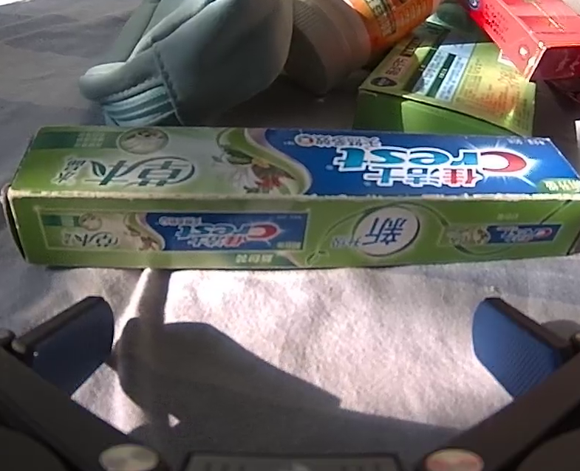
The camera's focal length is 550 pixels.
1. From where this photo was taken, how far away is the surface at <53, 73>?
28.1 centimetres.
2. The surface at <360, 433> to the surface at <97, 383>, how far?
7.3 centimetres.
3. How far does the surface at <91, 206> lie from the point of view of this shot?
15.9 centimetres.
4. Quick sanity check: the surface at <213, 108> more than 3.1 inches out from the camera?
Yes.
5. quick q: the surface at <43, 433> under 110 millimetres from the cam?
Yes.
